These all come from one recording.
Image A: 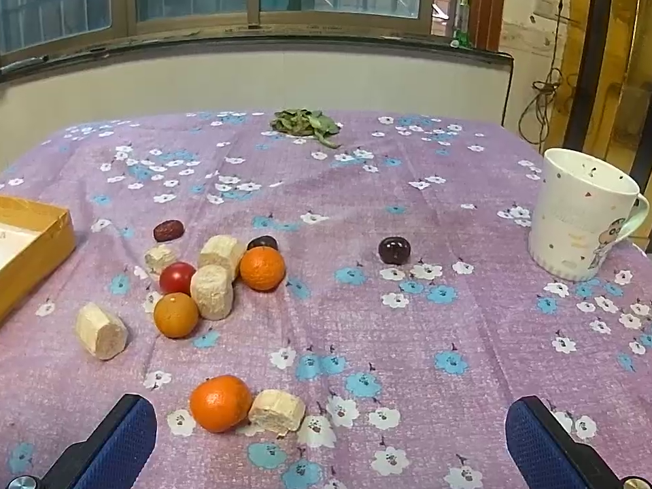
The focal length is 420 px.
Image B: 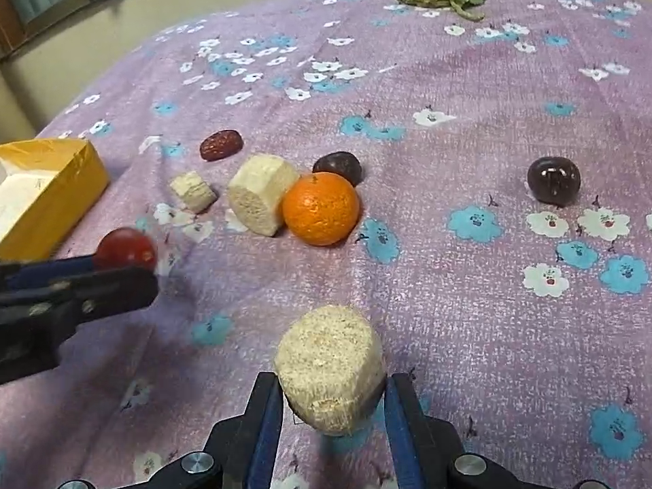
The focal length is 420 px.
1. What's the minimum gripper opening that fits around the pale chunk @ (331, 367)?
3.4 centimetres
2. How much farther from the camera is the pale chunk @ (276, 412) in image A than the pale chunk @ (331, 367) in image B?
10.0 centimetres
